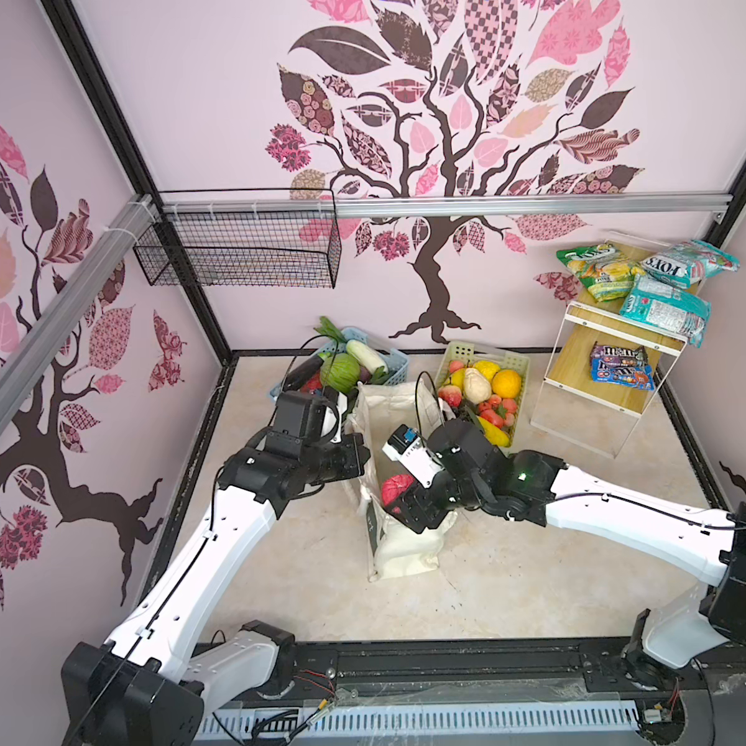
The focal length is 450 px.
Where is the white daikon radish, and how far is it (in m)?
(372, 360), 1.153 m
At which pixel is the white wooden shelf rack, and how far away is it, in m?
(630, 319), 0.782 m
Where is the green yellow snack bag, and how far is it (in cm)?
(604, 271), 86.1 cm
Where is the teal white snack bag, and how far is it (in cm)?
(689, 264), 83.5 cm
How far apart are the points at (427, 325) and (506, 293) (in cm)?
22.4
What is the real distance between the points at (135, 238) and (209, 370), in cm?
44.4
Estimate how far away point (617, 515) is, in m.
0.48
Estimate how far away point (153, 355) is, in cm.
96.8
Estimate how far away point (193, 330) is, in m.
1.12
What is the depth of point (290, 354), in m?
1.25
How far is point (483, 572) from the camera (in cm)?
86.5
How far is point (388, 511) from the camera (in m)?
0.70
